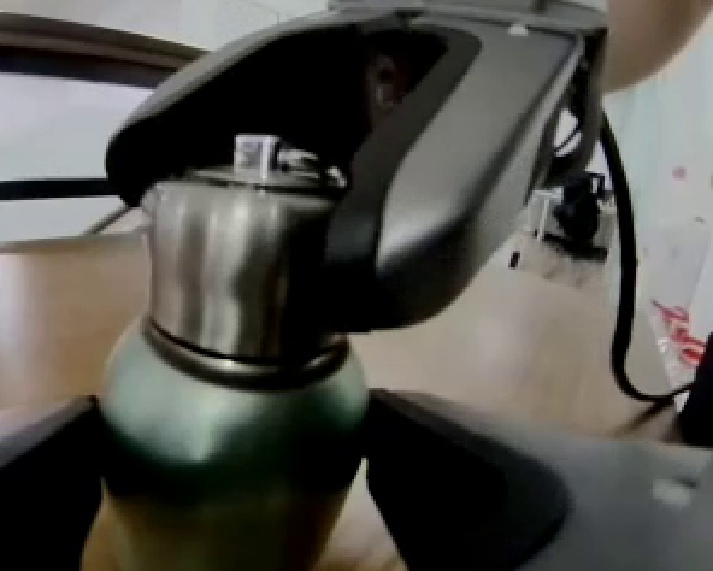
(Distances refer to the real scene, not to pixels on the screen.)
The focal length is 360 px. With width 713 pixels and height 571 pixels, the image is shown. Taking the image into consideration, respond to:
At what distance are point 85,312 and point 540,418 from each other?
0.343m

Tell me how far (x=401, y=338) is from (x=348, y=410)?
0.749 feet

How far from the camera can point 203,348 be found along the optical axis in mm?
79

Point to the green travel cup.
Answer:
(232, 487)

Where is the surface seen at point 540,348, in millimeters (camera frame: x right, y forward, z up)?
(182, 370, -63)

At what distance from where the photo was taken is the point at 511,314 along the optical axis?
44.3 cm

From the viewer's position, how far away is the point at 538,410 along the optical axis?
268 mm

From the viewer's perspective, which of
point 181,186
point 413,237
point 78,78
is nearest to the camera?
point 413,237

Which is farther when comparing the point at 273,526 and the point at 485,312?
the point at 485,312

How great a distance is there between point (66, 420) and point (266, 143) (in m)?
0.089

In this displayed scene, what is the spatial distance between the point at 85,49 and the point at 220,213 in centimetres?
49.3

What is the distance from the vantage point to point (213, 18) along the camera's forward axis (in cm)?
260.0

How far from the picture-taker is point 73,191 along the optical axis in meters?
0.403

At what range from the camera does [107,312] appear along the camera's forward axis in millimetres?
240

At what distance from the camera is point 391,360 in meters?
0.291

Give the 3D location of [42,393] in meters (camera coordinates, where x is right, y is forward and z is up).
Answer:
(-0.163, 0.148, -0.069)

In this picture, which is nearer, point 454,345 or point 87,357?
point 87,357

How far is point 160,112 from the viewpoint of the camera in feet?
0.235
